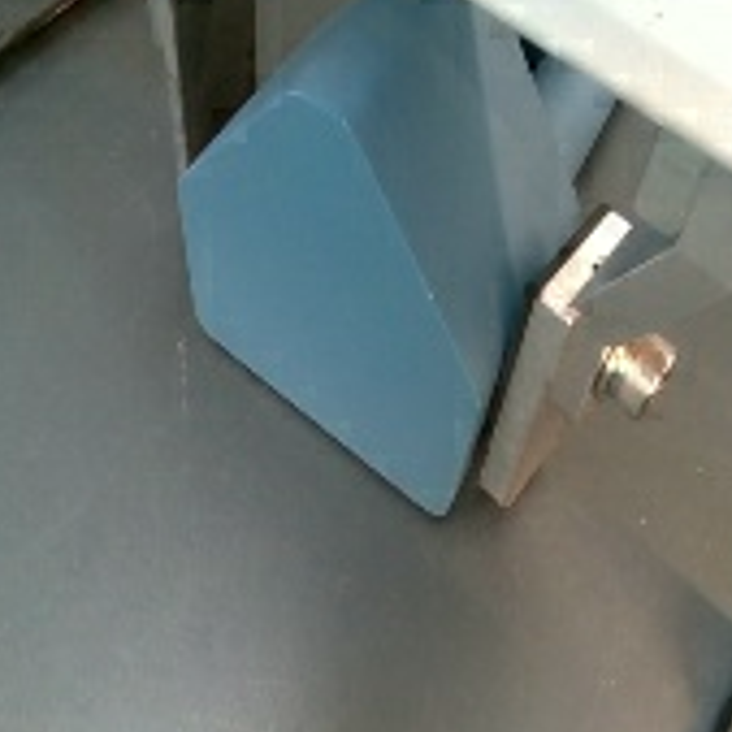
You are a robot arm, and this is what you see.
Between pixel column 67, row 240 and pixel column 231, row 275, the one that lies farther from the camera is pixel column 67, row 240.
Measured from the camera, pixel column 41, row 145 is 0.18 meters away.
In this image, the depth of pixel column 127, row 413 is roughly 0.14 meters.
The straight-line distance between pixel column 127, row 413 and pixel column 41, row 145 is 0.07 meters.
